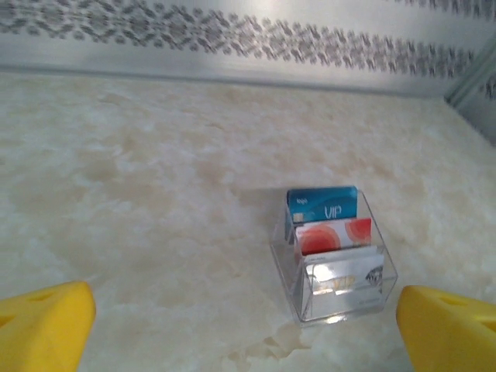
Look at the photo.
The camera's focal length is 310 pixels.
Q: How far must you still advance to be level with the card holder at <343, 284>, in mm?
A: 161 millimeters.
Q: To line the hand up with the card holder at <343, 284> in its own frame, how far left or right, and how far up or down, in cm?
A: Right 9.8 centimeters, down 14.6 centimeters.
